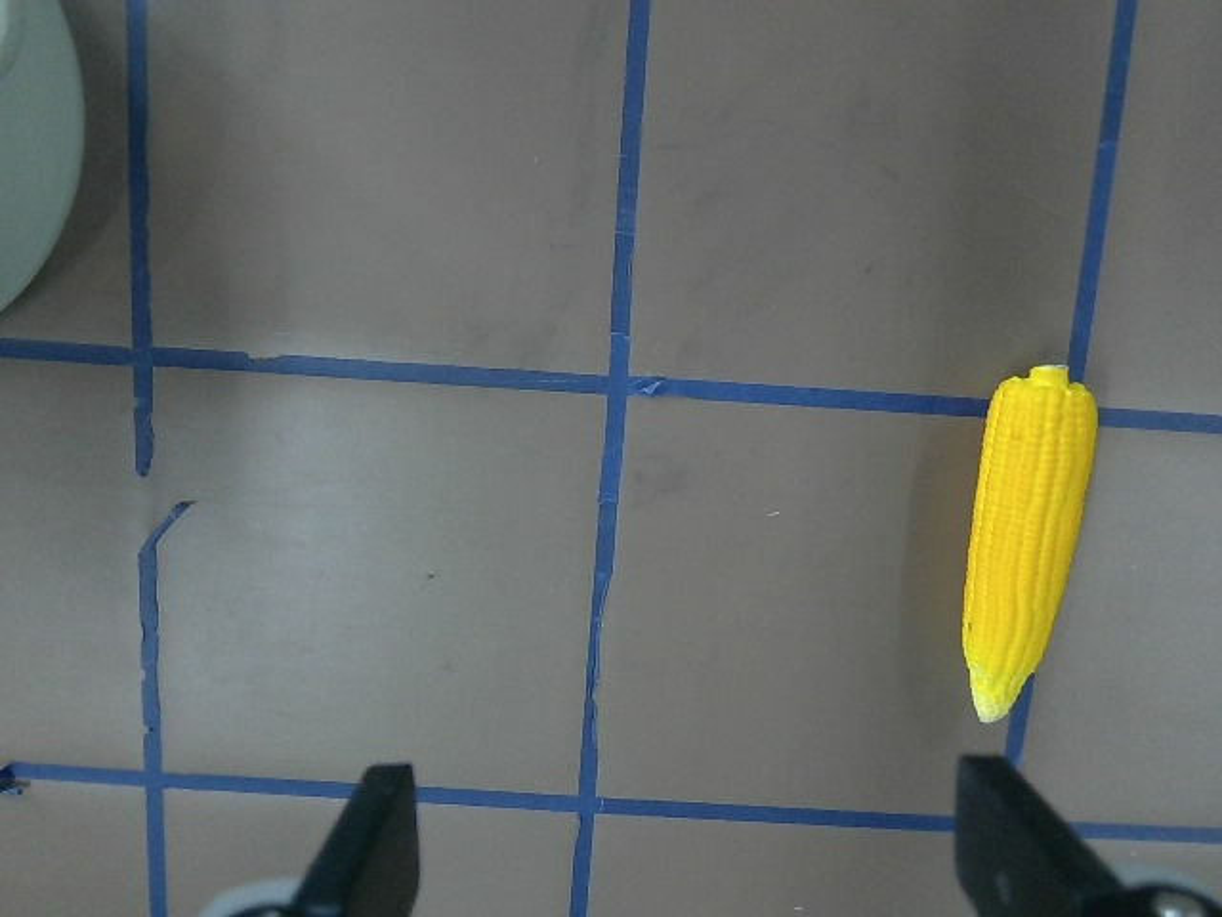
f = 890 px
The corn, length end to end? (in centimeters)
18

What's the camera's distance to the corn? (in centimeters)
42

